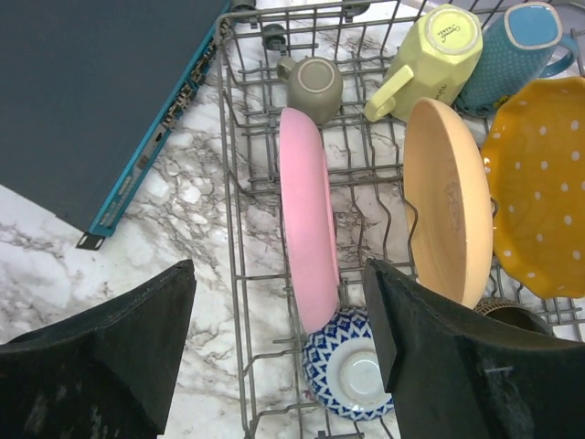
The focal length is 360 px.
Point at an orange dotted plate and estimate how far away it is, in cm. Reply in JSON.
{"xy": [533, 153], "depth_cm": 34.5}
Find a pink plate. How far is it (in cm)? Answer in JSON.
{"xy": [309, 232], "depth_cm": 23.9}
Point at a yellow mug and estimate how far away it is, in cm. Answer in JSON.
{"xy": [437, 57], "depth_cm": 32.7}
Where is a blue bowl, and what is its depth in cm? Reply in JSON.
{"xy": [340, 366], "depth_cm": 34.0}
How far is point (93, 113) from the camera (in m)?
0.41
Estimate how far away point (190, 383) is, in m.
0.40
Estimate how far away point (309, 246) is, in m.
0.24
